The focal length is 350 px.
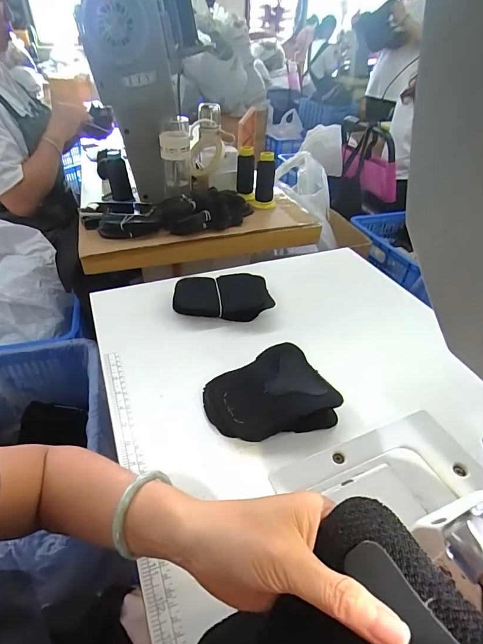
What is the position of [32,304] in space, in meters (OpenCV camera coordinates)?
(-0.509, -0.042, 0.833)

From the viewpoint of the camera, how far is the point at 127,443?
1.257 feet

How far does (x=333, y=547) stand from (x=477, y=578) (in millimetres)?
64

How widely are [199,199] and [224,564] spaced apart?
26.76 inches

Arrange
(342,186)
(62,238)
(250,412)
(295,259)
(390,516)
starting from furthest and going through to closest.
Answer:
(342,186)
(62,238)
(295,259)
(250,412)
(390,516)

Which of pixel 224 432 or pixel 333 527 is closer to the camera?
pixel 333 527

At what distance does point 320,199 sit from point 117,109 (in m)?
0.723

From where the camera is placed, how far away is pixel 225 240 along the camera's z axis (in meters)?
0.764

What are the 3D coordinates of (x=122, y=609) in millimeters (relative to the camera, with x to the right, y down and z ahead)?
(-150, 362, 422)

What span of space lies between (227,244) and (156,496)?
0.608 meters

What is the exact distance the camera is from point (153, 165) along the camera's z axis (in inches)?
32.19

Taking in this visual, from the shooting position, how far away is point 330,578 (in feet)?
0.556

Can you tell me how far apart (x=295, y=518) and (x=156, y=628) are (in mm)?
181

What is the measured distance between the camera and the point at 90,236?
72.5 cm

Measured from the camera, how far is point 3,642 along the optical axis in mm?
185

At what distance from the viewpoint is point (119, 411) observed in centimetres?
41.6

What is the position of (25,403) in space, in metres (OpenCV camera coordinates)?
(-0.488, 0.184, 0.761)

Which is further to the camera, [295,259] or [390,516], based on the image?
[295,259]

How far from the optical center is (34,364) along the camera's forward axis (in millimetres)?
744

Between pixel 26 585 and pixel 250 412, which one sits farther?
pixel 250 412

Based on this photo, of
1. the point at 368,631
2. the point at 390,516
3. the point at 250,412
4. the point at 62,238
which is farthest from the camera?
the point at 62,238

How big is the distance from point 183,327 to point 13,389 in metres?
0.489

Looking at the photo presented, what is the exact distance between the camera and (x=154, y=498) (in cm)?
23.3
